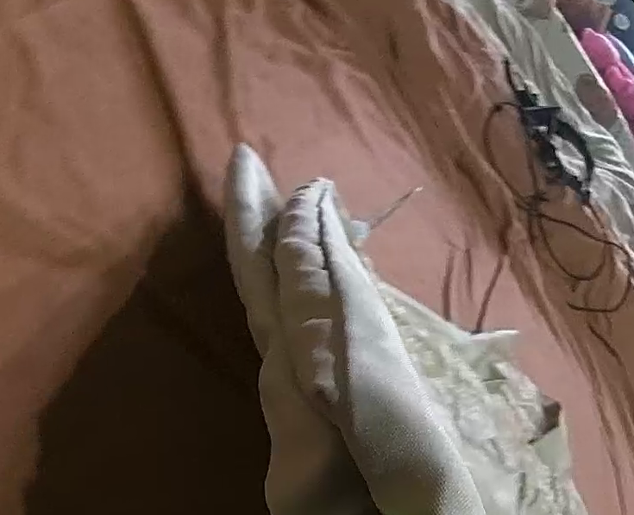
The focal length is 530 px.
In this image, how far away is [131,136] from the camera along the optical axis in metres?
0.307

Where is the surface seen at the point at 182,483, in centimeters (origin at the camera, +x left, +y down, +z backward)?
(6.4, 10.0, -22.2)

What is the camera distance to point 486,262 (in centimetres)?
60.8

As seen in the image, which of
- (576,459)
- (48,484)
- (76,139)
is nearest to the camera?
(48,484)

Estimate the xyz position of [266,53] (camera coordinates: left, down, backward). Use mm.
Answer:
(50, -193, -470)

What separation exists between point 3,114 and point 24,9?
0.335 feet

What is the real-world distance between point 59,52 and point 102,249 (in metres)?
0.149

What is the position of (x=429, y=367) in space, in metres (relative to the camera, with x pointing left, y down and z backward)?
(-0.084, 0.082, -0.388)

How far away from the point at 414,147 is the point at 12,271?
1.599 ft

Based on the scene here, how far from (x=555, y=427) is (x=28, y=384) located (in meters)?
0.486

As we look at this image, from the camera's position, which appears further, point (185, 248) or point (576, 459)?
point (576, 459)

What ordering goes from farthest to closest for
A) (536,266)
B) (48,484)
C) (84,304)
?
(536,266), (84,304), (48,484)

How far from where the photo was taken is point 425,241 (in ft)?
1.705

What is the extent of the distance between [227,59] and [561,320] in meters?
0.588

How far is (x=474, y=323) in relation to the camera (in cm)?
51.7

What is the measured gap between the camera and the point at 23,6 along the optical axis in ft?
0.946

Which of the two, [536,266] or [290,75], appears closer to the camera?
[290,75]

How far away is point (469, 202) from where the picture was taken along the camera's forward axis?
0.649 m

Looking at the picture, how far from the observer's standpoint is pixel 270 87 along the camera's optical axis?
0.448m

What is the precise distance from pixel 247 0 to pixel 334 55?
118 millimetres

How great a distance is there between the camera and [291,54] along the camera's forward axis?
50.2 centimetres

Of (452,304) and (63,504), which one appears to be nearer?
(63,504)

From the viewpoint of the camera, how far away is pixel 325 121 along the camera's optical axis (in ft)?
1.615
